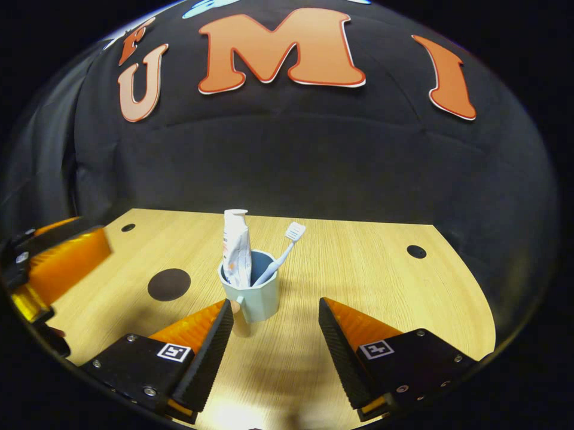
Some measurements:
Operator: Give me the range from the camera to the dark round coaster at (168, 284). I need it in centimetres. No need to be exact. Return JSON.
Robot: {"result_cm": 29}
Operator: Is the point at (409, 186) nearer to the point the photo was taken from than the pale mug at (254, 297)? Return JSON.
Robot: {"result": false}
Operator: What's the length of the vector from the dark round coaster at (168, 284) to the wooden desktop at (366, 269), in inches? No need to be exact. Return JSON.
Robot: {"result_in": 16}
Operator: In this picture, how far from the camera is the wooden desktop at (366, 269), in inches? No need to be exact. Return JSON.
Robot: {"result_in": 14}
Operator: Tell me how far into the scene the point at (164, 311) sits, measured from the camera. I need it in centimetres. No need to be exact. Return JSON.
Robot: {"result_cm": 24}
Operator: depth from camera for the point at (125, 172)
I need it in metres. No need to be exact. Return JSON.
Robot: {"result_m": 0.53}
